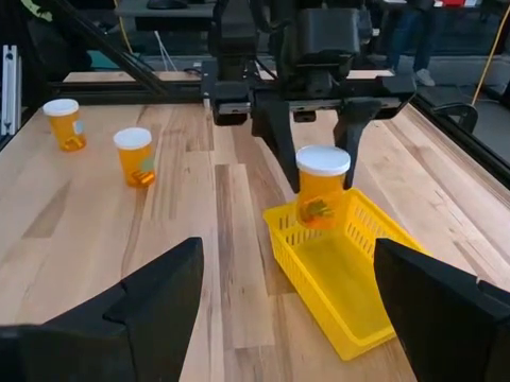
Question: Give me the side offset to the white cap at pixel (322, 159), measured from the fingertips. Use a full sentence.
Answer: Taken left-right from the claw, the white cap at pixel (322, 159) is located 3.9 centimeters right.

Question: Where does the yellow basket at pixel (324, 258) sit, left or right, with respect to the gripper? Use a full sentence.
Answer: To bring the tool in line with the yellow basket, nudge it right.

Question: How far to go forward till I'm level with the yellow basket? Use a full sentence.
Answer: Ignoring sideways offset, the yellow basket is ahead of the fingertips along the approach axis by 22.4 centimeters.

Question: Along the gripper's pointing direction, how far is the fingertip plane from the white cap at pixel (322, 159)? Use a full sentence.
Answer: Measured along the approach axis, the fingertips are short of the white cap at pixel (322, 159) by 17.9 centimeters.

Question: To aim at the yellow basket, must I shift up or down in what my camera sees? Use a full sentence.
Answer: As shown by the wrist cam, the gripper reaches the yellow basket in aim by moving down.

